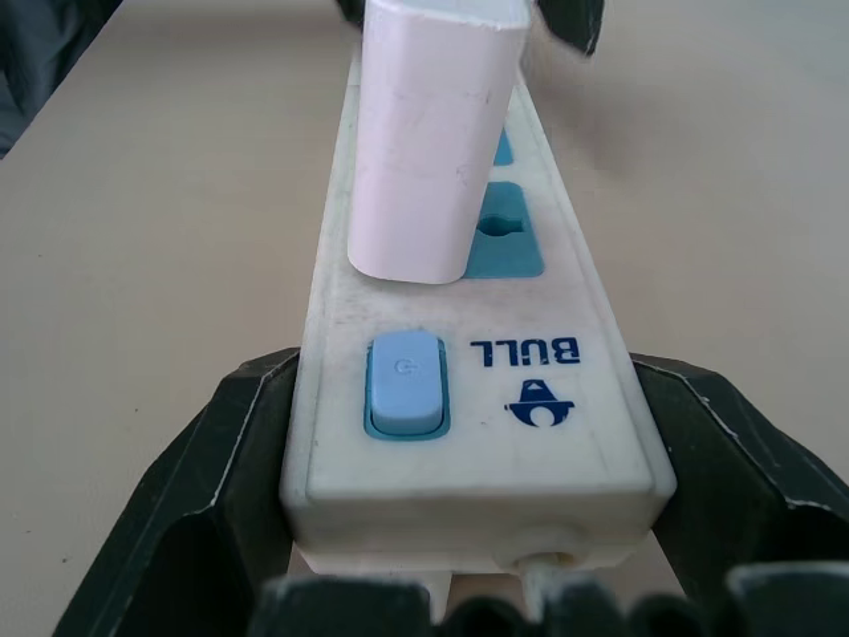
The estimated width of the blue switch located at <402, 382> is 1.2 cm.
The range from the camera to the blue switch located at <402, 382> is 8.0 cm.
